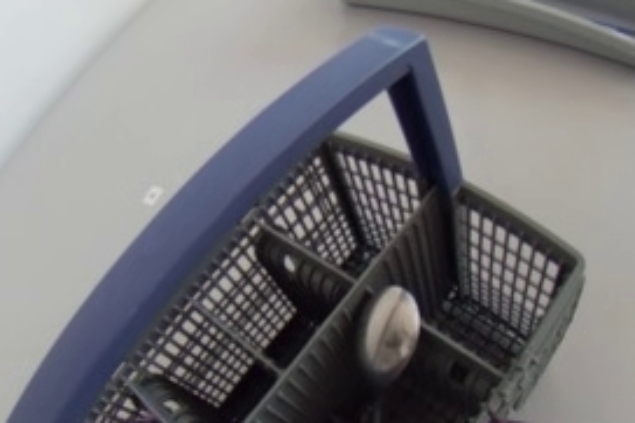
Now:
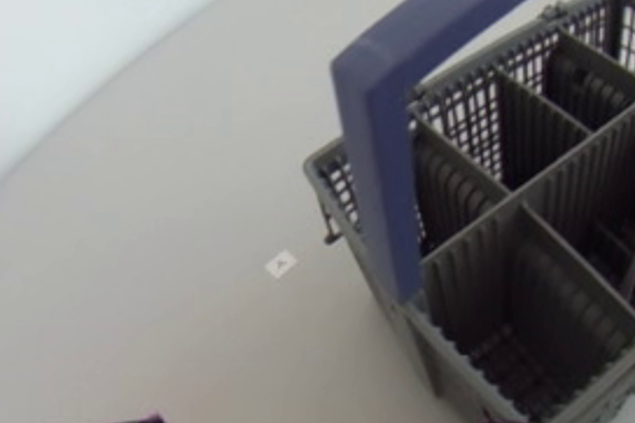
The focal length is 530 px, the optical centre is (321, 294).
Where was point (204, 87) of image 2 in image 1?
[5, 276]
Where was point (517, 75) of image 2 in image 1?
[224, 281]
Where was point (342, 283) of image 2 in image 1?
out of view
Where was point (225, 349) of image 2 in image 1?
out of view
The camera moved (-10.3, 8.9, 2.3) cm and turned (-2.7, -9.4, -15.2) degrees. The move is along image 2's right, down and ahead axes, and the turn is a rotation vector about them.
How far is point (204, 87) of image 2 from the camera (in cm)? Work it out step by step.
Match in image 1: (5, 276)
Lens distortion: too large to triangulate
Depth by eye ≈ 47.9 cm
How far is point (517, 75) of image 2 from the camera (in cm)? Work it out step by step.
Match in image 1: (224, 281)
Lens distortion: too large to triangulate
Depth by eye ≈ 24.9 cm
